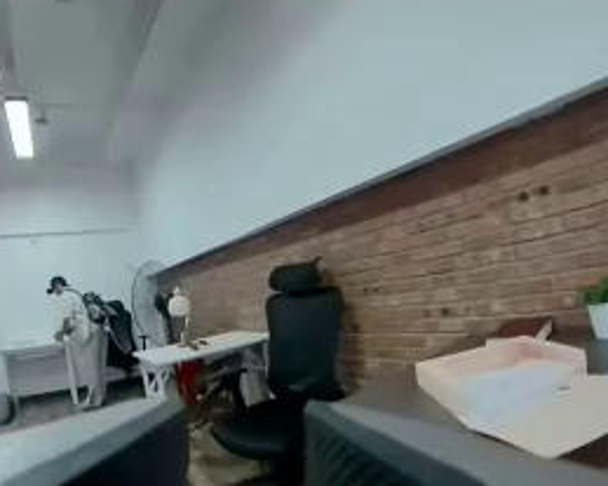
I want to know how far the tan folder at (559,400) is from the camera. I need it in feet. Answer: Roughly 2.0 ft.
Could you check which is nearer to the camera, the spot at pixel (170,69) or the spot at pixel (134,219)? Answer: The spot at pixel (170,69).
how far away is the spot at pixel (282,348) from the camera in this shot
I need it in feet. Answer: Roughly 6.2 ft.
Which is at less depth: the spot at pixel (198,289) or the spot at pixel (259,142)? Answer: The spot at pixel (259,142).
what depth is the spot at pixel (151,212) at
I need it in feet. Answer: Roughly 13.1 ft.
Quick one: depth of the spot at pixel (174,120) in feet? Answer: Roughly 10.6 ft.
